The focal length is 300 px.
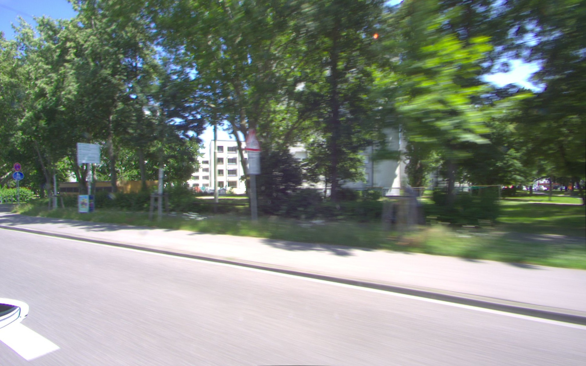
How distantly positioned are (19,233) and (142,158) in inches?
423

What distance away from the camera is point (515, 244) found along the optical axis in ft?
23.4

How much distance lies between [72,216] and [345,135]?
14.3 m

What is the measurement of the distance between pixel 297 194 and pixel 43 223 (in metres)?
11.9

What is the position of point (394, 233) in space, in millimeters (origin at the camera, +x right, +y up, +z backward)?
(2855, -1212, -8491)

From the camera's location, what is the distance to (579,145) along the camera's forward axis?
17.9m

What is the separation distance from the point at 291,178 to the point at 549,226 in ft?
34.3

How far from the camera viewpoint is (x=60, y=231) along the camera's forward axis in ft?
35.5

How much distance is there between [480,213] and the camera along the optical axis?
9981mm

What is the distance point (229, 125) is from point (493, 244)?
16930 mm

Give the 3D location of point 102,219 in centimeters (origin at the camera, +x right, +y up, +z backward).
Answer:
(-876, -135, -1376)

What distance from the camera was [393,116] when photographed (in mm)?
8275

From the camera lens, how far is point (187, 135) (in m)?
12.9

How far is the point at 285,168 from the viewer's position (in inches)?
568

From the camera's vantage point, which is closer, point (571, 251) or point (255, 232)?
point (571, 251)

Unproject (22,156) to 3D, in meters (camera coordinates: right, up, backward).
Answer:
(-27.97, 3.22, -30.88)

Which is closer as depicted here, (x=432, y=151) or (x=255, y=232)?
(x=432, y=151)

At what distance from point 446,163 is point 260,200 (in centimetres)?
838

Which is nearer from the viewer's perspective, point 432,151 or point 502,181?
point 432,151

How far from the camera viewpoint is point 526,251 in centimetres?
620

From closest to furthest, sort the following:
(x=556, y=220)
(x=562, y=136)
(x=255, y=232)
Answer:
(x=255, y=232)
(x=556, y=220)
(x=562, y=136)

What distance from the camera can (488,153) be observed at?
10.2m

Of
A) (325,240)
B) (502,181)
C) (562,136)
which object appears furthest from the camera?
(502,181)
